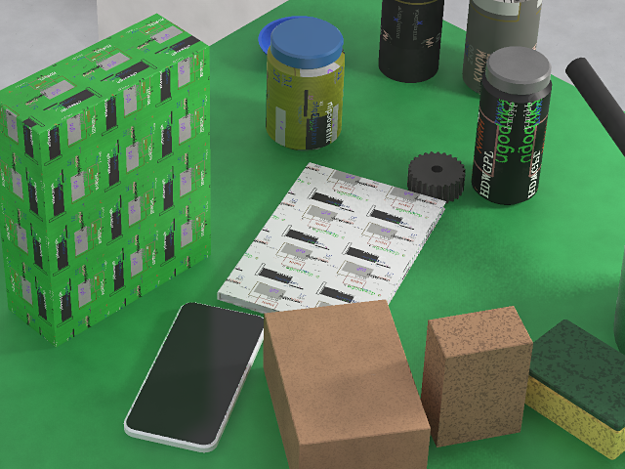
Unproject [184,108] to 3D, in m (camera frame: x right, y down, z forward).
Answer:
(-0.104, -0.101, 1.536)

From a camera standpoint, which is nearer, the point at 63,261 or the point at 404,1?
the point at 63,261

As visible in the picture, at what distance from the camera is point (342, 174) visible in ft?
5.713

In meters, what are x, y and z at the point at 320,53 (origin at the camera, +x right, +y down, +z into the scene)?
(0.007, -0.163, 1.714)

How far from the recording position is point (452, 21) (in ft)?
11.457

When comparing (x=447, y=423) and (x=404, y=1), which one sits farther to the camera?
(x=404, y=1)

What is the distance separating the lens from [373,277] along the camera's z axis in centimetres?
163.3

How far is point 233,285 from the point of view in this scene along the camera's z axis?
5.315 ft

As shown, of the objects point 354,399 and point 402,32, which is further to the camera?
point 402,32

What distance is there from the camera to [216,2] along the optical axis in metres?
3.054

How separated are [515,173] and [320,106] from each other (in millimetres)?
190

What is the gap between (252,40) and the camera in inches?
75.50

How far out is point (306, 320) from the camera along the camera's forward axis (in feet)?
4.964

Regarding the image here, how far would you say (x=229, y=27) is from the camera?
306.3 cm

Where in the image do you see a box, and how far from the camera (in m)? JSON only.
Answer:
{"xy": [476, 375], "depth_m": 1.453}

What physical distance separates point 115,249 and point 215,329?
10.6 centimetres

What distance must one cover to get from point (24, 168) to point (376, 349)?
12.07 inches

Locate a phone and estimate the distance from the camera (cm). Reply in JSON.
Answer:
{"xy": [195, 377], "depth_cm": 153.5}

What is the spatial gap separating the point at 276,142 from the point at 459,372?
411mm
